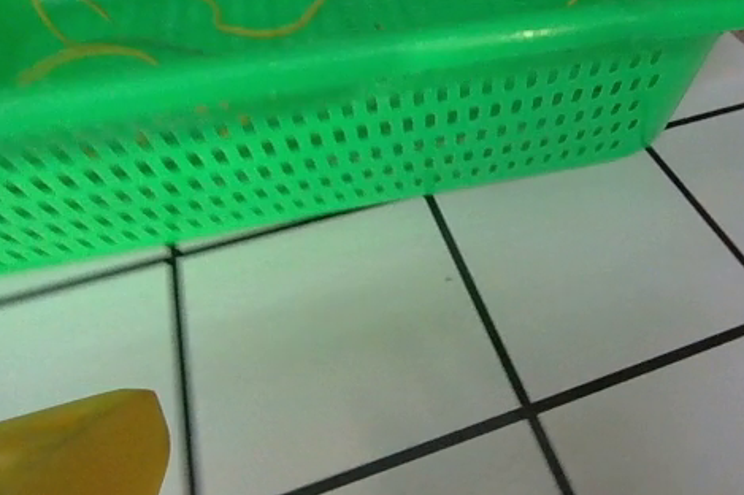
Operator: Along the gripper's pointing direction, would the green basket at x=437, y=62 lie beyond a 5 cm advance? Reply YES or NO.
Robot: YES
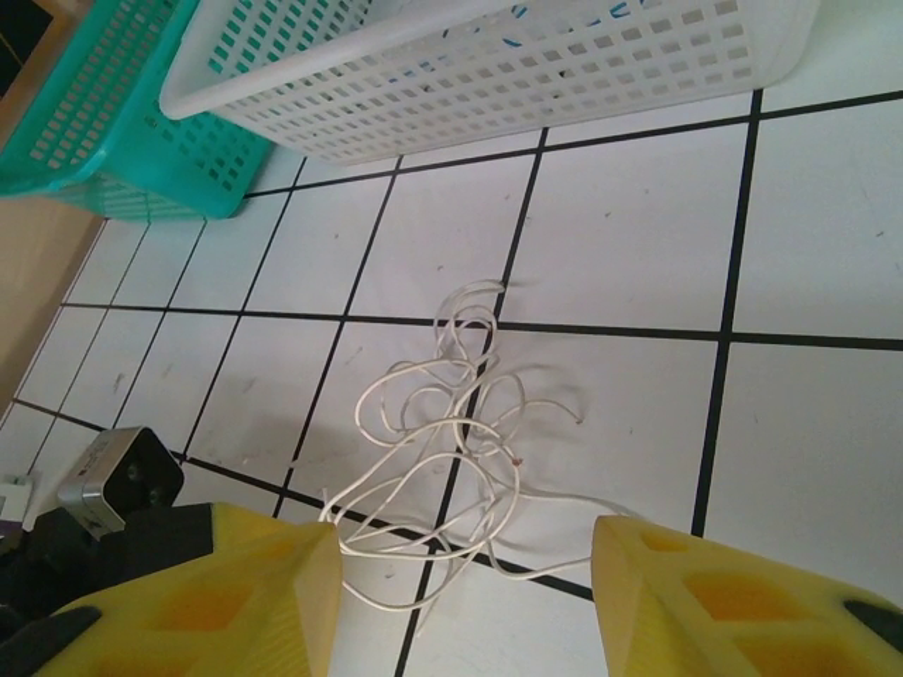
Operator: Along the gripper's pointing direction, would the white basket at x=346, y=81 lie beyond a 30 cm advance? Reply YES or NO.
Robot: NO
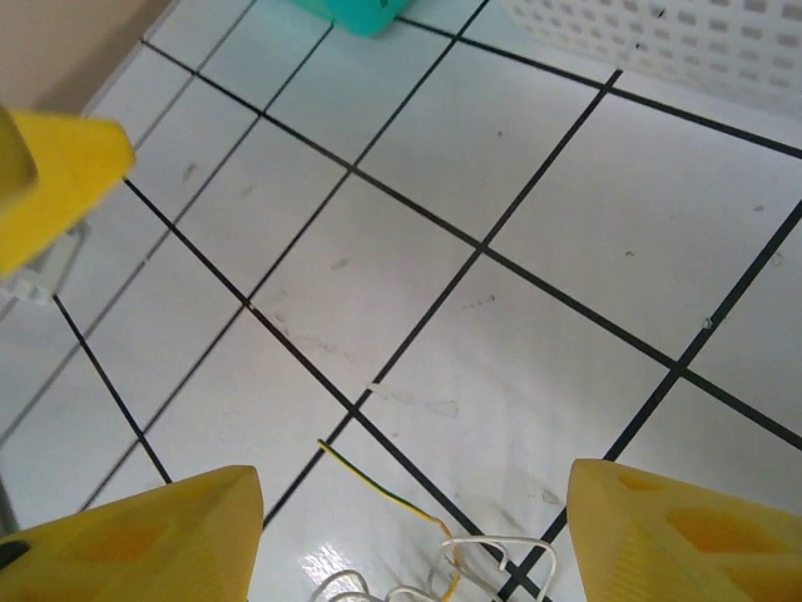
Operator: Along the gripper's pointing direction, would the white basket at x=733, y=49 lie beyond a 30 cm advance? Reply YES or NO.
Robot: NO
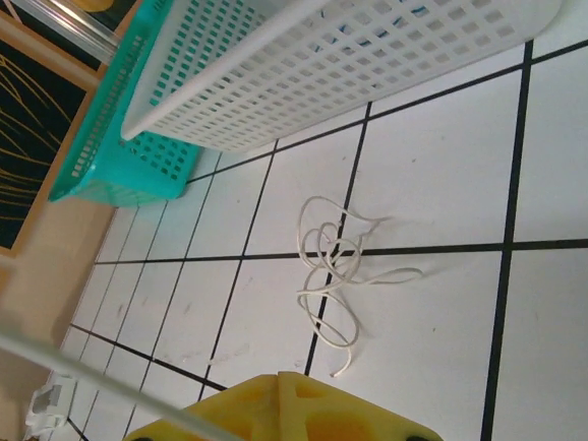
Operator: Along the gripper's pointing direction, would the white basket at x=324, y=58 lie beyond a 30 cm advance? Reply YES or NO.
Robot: NO
